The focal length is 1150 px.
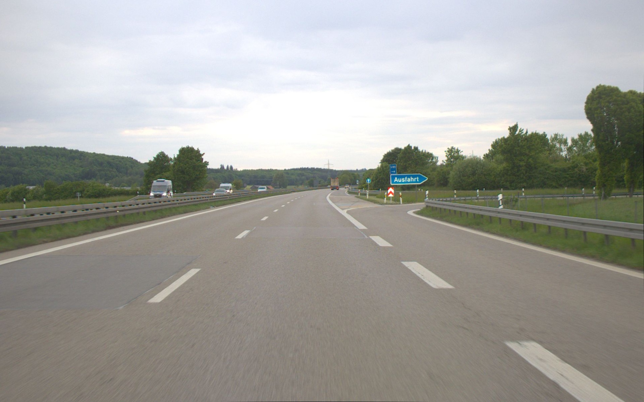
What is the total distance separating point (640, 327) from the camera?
1250cm

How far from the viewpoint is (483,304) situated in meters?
14.8

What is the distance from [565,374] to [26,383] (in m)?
4.29

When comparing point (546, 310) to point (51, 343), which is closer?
point (51, 343)

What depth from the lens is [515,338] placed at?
11660mm

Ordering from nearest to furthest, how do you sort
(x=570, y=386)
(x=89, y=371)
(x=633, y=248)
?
(x=570, y=386), (x=89, y=371), (x=633, y=248)

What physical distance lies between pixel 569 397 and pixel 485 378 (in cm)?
103

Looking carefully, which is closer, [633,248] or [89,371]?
[89,371]

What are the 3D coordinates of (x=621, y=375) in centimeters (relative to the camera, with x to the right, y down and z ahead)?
(245, 144, 934)

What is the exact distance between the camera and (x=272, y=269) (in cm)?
2059

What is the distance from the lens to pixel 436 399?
8.35m

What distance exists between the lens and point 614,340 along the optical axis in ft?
37.4

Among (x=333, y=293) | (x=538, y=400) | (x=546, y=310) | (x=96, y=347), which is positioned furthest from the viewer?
(x=333, y=293)

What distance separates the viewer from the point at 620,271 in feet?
67.8

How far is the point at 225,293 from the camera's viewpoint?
1632cm

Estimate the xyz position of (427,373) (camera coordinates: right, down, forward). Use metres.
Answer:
(0.88, 1.43, 9.39)

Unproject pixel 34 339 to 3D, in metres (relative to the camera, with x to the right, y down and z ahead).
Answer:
(-2.81, 1.40, 11.31)

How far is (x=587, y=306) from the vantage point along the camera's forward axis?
48.2 ft

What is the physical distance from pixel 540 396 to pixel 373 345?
2805mm

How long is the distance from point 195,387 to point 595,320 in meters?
6.04

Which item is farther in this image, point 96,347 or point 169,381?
point 96,347

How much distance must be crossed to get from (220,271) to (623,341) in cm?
1004

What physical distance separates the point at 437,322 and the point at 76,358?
4445 mm
